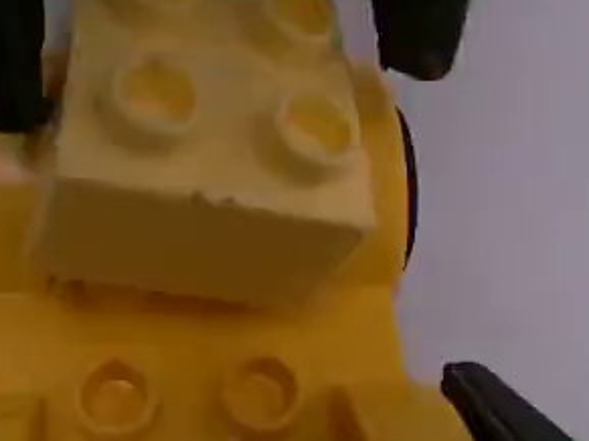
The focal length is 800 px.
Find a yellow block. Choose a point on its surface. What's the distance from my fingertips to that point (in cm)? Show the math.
Where the fingertips would meet: pixel (204, 413), depth ≈ 9.5 cm
Yellow block: pixel (211, 174), depth ≈ 7.8 cm
Forward = object depth - fingertip depth = 7.8 - 9.5 = -1.7 cm
Right of the fingertips ≈ 0.1 cm
Down from the fingertips ≈ -3.0 cm
Straight-line distance = √(forward² + right² + down²) = √((-1.7)² + 0.1² + (-3.0)²) = 3.4 cm
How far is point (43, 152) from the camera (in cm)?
9.1
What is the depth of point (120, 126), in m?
0.076
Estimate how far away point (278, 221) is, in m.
0.079
